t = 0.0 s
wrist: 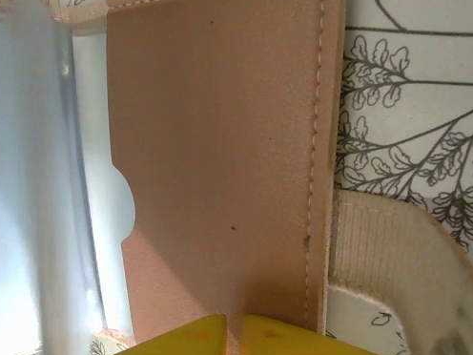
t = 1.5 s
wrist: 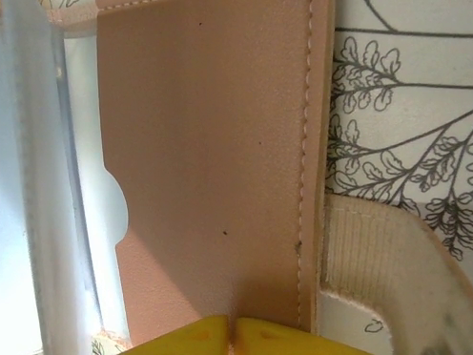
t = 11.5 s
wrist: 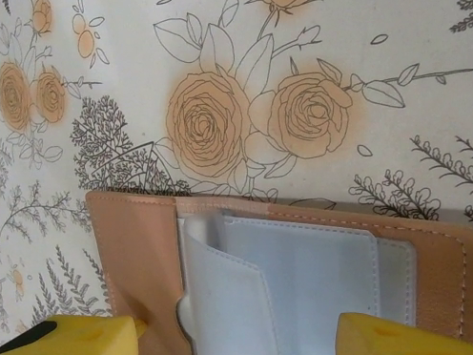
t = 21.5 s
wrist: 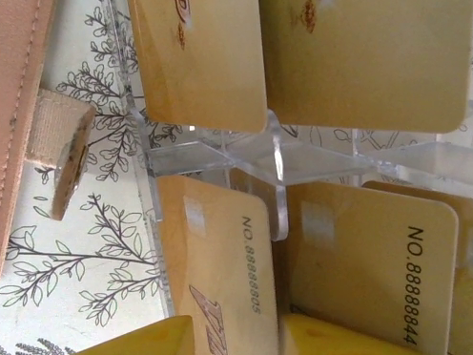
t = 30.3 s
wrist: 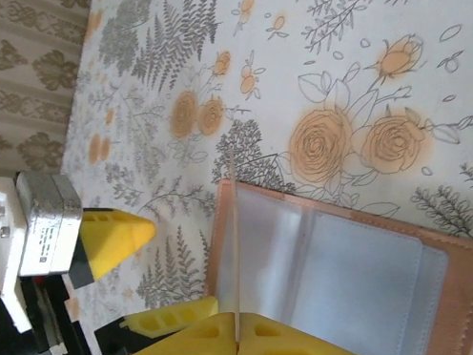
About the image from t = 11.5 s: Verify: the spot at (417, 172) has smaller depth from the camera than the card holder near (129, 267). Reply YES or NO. YES
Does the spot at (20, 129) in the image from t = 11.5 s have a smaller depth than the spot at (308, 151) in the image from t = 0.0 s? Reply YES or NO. NO
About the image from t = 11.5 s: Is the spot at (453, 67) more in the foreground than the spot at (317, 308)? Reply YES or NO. YES
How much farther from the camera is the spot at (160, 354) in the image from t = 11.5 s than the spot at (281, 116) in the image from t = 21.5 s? 9.2 cm
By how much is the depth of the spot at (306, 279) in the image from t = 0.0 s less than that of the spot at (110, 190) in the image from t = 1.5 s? 2.8 cm
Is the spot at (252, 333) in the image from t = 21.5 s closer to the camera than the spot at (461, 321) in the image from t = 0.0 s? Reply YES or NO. NO
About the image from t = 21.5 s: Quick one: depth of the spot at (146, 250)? ~12.5 cm
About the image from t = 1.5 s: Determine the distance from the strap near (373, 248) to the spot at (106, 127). ~7.2 cm
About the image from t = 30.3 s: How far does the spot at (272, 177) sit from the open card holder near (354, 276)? ~7.7 cm
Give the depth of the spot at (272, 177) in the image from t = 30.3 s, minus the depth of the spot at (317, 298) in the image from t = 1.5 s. 14.2 cm
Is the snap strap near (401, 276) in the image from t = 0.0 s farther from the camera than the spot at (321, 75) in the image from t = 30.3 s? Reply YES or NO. NO
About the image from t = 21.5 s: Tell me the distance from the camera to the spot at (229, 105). ~7.6 cm
